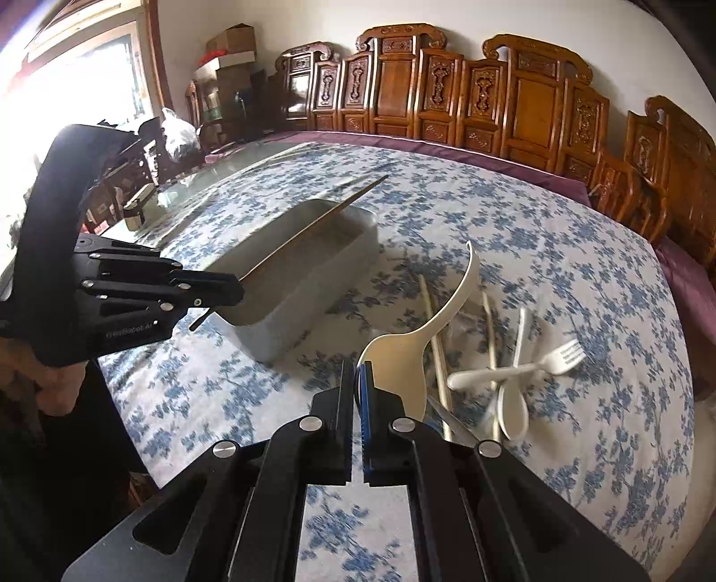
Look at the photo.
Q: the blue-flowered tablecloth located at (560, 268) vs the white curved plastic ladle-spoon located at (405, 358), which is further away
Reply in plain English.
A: As for the blue-flowered tablecloth located at (560, 268) and the white curved plastic ladle-spoon located at (405, 358), the farther away is the blue-flowered tablecloth.
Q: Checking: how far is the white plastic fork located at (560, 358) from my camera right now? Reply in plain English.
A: The range from the camera to the white plastic fork located at (560, 358) is 21.5 centimeters.
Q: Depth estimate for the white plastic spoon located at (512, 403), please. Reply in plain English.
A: The white plastic spoon located at (512, 403) sits 18.9 centimeters from the camera.
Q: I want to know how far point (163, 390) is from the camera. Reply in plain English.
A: The range from the camera to point (163, 390) is 22.7 centimeters.
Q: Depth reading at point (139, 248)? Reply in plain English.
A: The range from the camera to point (139, 248) is 15.4 centimeters.
